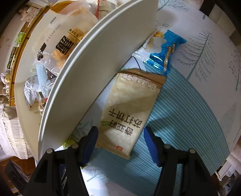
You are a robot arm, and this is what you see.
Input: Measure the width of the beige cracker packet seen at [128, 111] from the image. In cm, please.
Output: 6.0 cm.
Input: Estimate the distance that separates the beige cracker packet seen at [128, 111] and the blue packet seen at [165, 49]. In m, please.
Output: 0.094 m.
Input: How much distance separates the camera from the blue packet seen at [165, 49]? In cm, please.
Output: 9.1 cm.
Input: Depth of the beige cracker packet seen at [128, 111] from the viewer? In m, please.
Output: 0.118 m.
